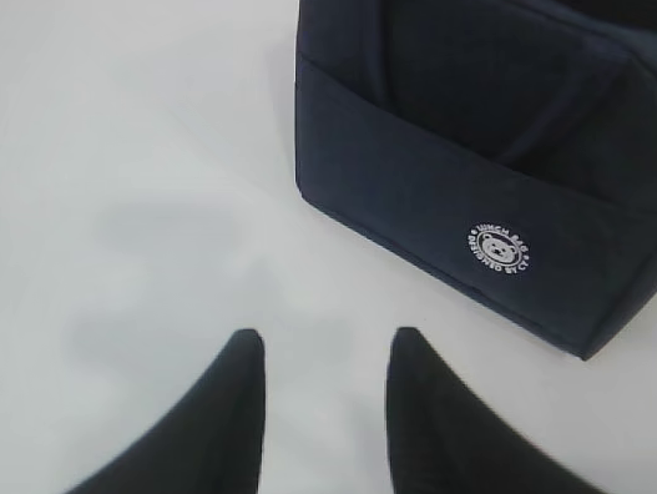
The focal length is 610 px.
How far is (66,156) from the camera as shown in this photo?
0.469 meters

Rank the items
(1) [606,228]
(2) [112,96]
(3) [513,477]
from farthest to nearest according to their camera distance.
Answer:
(2) [112,96] > (1) [606,228] > (3) [513,477]

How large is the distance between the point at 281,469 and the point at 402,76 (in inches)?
8.37

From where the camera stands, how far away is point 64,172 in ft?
1.508

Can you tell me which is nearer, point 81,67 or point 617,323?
point 617,323

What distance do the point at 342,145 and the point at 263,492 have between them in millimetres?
194

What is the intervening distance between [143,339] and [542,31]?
0.915 feet

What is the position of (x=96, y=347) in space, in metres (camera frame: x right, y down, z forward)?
(-0.141, 0.061, 0.376)

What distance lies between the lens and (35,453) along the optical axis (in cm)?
34.2

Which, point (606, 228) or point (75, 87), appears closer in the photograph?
point (606, 228)

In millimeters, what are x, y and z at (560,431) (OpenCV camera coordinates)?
(123, 97, 338)

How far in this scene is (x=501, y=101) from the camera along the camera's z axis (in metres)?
0.271

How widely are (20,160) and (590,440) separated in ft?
1.420

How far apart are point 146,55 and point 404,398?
50.8 cm

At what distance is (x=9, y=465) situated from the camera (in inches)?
13.33

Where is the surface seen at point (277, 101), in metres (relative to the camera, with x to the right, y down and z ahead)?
(-0.042, -0.119, 0.494)

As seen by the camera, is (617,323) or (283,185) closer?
(617,323)

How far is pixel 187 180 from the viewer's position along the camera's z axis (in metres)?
0.450

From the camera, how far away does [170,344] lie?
1.230 ft

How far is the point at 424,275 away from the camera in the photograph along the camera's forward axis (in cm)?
39.6

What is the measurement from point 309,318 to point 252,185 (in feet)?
0.386

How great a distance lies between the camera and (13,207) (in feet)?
1.450

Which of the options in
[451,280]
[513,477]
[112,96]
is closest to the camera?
[513,477]
